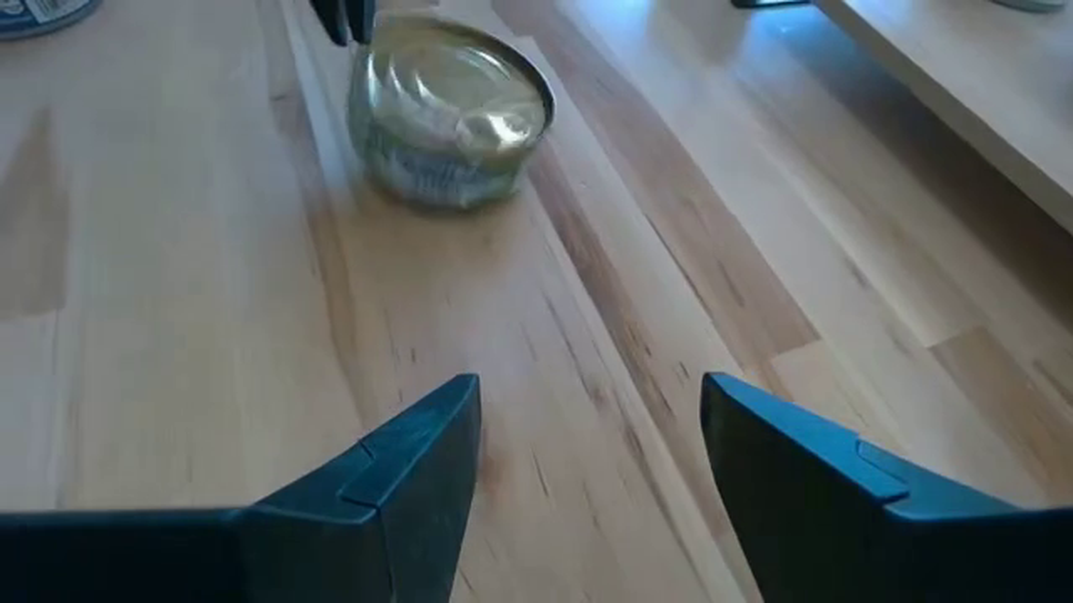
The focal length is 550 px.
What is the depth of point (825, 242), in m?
0.259
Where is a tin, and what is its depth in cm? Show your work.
Pixel: (448, 103)
Edges: (353, 64), (525, 161)
Apparent size = √((525 − 353)² + (161 − 64)²) = 197 px
True size ≈ 7.8 cm
Distance from the camera = focal length × true size / apparent size = 550 × 7.8 / 197 = 21.8 cm
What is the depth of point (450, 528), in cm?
8.3
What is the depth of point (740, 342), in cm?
22.0
